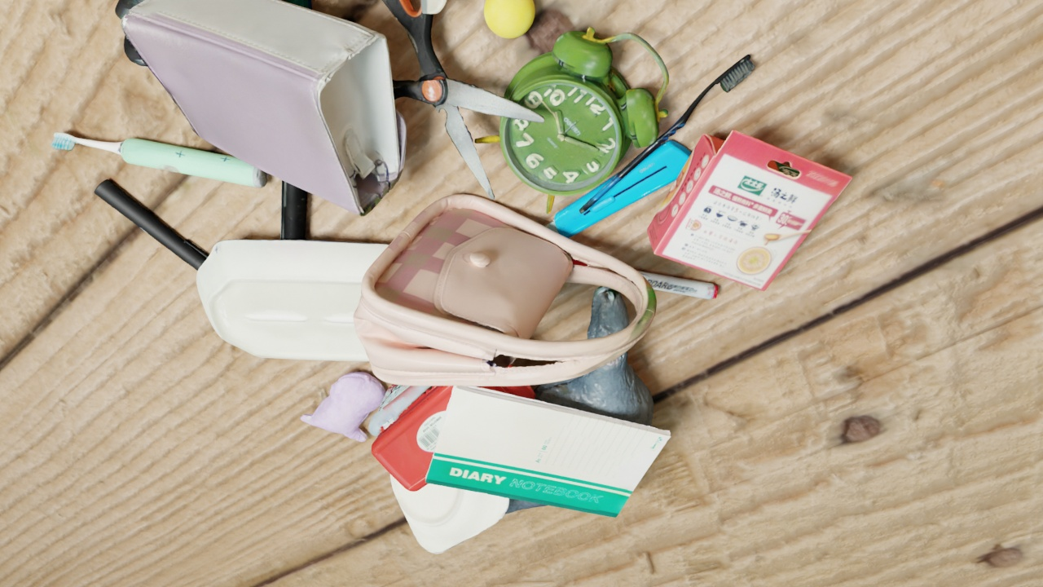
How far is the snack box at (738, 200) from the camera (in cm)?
63.1
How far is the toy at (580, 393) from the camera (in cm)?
78.3
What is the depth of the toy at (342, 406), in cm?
87.7
